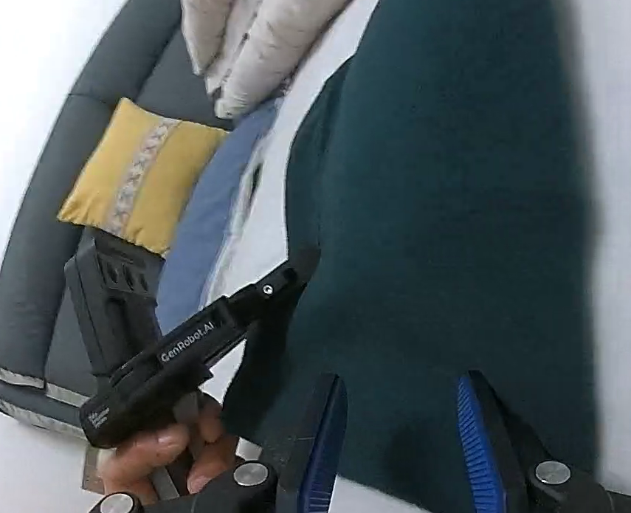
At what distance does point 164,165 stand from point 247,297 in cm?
107.3

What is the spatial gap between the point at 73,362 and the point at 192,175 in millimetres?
666

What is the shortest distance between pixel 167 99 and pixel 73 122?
1.137 ft

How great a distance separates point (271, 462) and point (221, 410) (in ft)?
0.69

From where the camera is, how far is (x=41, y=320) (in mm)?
1258

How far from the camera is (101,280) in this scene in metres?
0.27

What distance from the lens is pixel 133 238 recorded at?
1184mm

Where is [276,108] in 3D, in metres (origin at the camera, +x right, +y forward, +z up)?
(-0.095, 0.986, 0.325)

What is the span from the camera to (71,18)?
4.980 ft

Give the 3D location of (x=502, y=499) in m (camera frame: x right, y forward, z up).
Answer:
(0.030, 0.066, -0.042)

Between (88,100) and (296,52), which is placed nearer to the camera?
(296,52)

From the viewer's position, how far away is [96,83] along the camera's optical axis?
139.8cm

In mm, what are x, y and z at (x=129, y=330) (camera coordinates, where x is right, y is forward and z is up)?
(-122, 278, -45)

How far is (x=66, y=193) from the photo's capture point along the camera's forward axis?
131.5cm

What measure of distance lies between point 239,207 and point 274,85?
28.5 centimetres

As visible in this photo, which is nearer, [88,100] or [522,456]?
[522,456]

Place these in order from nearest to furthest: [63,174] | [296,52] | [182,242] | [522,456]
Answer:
1. [522,456]
2. [296,52]
3. [182,242]
4. [63,174]

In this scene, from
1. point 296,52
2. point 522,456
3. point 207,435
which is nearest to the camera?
point 522,456

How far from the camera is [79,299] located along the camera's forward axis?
27.1 centimetres

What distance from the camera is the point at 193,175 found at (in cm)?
123.1

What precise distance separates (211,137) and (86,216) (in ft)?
1.40

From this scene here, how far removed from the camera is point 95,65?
1409 mm

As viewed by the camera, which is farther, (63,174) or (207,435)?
(63,174)
